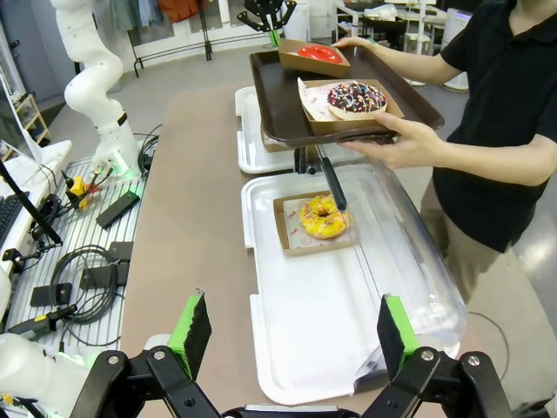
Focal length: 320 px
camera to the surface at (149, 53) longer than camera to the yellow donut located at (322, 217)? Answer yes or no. yes
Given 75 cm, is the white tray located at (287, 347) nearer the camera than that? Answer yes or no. yes
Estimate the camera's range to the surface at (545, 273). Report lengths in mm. 1360
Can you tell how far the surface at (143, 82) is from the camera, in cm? 341.4
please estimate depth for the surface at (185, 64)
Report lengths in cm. 364.0
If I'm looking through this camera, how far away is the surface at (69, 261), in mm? 751
